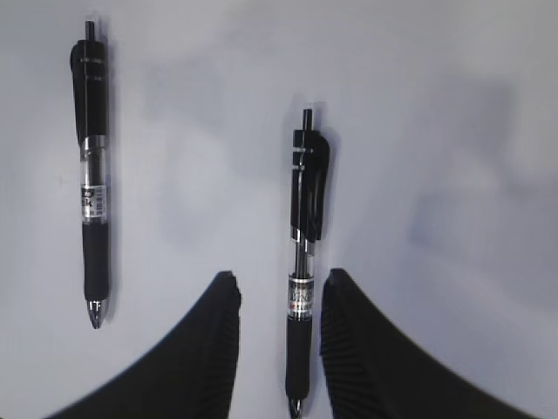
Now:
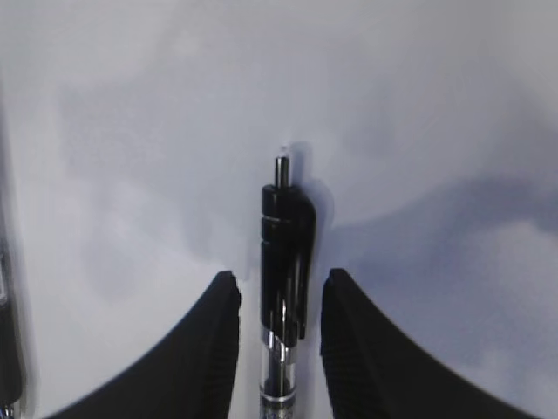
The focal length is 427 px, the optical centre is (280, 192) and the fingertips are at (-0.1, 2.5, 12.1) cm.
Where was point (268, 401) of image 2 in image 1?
[294, 282]
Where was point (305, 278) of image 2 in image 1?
[322, 194]
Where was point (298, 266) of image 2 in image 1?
[317, 183]
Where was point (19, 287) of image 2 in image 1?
[115, 212]
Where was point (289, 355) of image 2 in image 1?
[310, 248]
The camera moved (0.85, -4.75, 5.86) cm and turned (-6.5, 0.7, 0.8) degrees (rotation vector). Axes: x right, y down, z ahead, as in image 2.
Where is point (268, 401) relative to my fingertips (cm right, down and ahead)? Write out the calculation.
In image 1: (294, 282)
Lens distortion: small
With the camera's turn undone = (294, 282) rotated by (6.5, -0.7, -0.8) degrees = (289, 232)
Disparity in y = 232 − 401 = -169 px
Pixels from centre = 232 − 192 = 40 px
Depth = (focal length × move down − pixels from centre × move ahead) / disparity = (427 × (-4.75) − 40 × 5.86) / (-169) = (-2028.25 − 234.4) / (-169) = -2262.65 / (-169) = 13.4 cm
Right of the camera = (x − centre x) × depth / focal length = (268 − 280) × 13.4 / 427 = -0.4 cm
Down from the camera = (y − centre y) × depth / focal length = (401 − 192) × 13.4 / 427 = 6.6 cm
From the fingertips = (right, down, depth) − fingertips = (-0.4, 6.6, 13.4) − (-0.1, 2.5, 12.1) = (-0.3, 4.1, 1.3) cm
Would closing now pinch that exact spot? no
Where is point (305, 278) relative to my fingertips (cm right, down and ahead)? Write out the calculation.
In image 1: (322, 194)
Lens distortion: small
With the camera's turn undone = (322, 194) rotated by (6.5, -0.7, -0.8) degrees = (317, 145)
Disparity in y = 145 − 278 = -133 px
Pixels from centre = 145 − 192 = -47 px
Depth = (focal length × move down − pixels from centre × move ahead) / disparity = (427 × (-4.75) − (-47) × 5.86) / (-133) = (-2028.25 − (-275.42)) / (-133) = -1752.83 / (-133) = 13.2 cm
Right of the camera = (x − centre x) × depth / focal length = (305 − 280) × 13.2 / 427 = 0.8 cm
Down from the camera = (y − centre y) × depth / focal length = (278 − 192) × 13.2 / 427 = 2.7 cm
From the fingertips = (right, down, depth) − fingertips = (0.8, 2.7, 13.2) − (-0.1, 2.5, 12.1) = (0.9, 0.2, 1.1) cm
Would closing now pinch that exact spot? maybe
